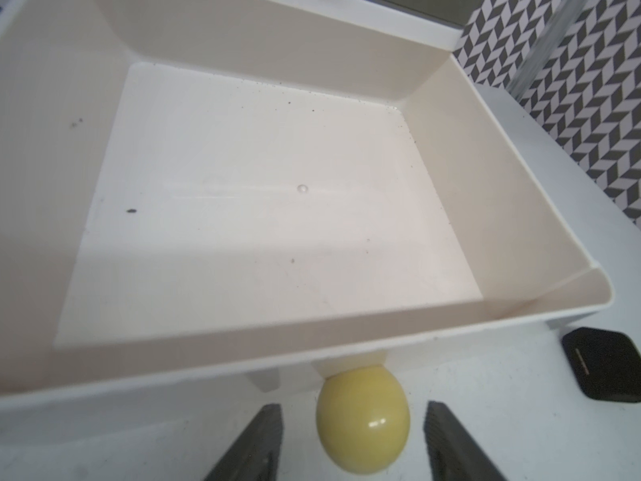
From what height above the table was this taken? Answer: It's 0.177 m up.
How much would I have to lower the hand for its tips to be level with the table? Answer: The tips are 0.074 m up.
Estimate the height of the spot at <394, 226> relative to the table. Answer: Its height is 0.042 m.
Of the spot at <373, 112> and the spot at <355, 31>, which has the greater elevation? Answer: It's the spot at <355, 31>.
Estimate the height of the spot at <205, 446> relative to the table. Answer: Its height is 0.000 m.
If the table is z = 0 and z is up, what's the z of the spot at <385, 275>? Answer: It's 0.035 m up.
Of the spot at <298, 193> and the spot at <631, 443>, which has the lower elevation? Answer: It's the spot at <631, 443>.
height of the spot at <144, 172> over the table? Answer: It's 0.041 m up.
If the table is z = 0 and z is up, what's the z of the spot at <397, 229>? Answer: Its height is 0.041 m.
